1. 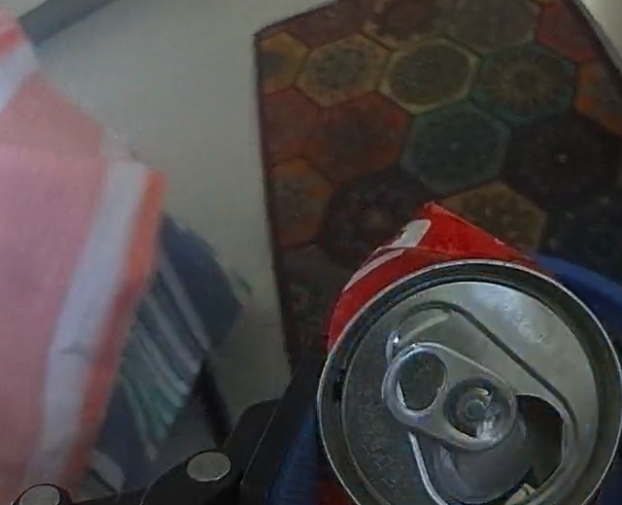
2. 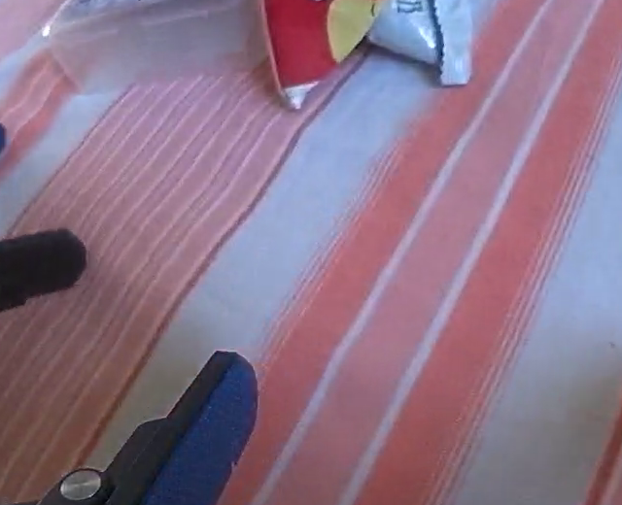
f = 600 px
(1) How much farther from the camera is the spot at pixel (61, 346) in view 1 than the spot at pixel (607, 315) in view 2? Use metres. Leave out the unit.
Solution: 0.164
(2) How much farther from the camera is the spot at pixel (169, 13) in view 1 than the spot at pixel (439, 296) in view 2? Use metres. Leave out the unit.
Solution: 0.898
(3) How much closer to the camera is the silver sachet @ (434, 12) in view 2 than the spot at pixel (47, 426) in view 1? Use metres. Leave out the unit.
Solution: 0.107
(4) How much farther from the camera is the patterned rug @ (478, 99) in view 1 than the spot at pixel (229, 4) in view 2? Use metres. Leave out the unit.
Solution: 0.532
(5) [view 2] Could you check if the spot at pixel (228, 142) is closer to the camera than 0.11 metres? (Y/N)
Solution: N.
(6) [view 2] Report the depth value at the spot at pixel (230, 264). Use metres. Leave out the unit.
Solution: 0.169
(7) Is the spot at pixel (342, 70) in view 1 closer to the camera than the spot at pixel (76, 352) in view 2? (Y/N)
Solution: N.
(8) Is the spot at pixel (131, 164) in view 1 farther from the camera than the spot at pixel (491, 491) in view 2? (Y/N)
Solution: Y.
